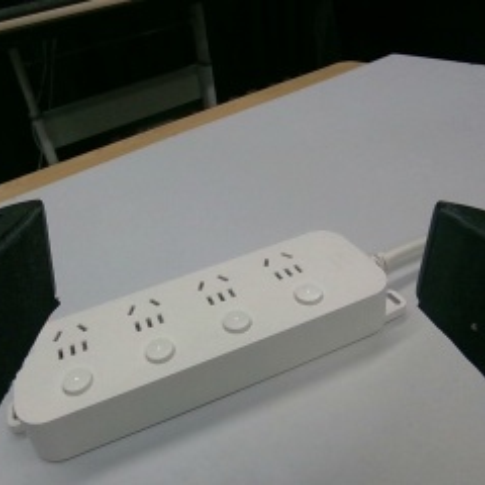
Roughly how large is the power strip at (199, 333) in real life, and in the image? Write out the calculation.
True size ≈ 20.5 cm
Endpoints: (13, 409), (376, 262)
Apparent size = √((376 − 13)² + (409 − 262)²) = 392 px
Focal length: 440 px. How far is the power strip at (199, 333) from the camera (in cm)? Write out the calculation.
Distance = focal length × true size ÷ apparent size = 440 × 20.5 ÷ 392 = 23.0 cm
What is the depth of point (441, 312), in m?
0.093
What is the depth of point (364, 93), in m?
0.576
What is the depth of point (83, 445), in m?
0.213
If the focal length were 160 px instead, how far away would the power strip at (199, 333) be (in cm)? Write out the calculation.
Distance = focal length × true size ÷ apparent size = 160 × 20.5 ÷ 392 = 8.4 cm
